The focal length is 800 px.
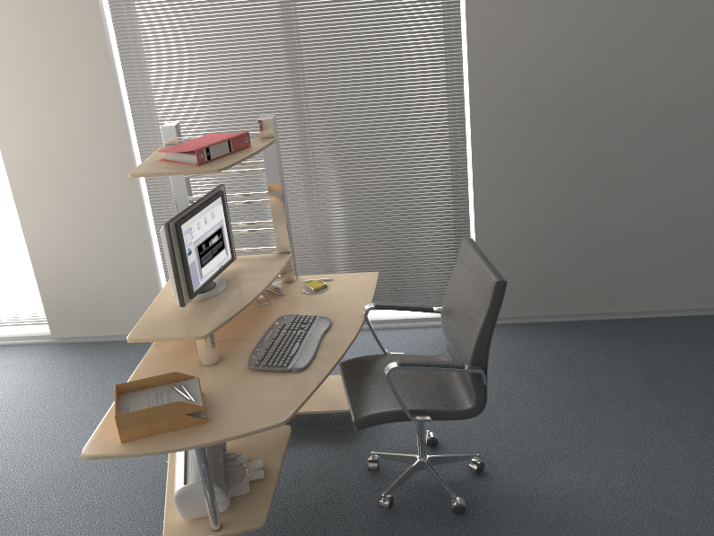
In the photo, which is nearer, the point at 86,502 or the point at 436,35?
the point at 86,502

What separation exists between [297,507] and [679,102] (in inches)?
115

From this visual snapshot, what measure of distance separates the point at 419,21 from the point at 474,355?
207 centimetres

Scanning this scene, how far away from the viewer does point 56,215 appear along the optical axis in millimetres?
4923

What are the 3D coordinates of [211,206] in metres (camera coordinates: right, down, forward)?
(-0.65, -0.28, 3.54)

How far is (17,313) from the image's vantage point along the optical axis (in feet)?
17.4

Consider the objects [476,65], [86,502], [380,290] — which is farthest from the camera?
[380,290]

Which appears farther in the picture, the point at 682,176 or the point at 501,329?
the point at 501,329

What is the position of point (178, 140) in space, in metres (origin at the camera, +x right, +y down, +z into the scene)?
(-0.85, -0.60, 3.77)

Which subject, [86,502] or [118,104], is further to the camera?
[118,104]

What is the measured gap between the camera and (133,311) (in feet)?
16.9

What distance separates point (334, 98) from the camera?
14.9ft

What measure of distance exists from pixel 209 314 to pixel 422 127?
185 cm

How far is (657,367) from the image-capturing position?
14.1 ft

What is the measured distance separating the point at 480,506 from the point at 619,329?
1.78 meters

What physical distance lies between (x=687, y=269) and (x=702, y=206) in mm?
401

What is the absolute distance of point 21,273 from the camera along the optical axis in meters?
5.21

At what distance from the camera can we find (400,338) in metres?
4.88

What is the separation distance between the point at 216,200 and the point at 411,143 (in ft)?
4.79

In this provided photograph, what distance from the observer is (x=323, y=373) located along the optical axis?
124 inches

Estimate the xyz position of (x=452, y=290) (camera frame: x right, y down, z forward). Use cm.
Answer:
(42, 10, 348)

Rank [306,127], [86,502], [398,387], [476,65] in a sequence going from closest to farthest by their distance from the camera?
1. [398,387]
2. [86,502]
3. [476,65]
4. [306,127]

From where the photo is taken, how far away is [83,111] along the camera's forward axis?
4.64 m
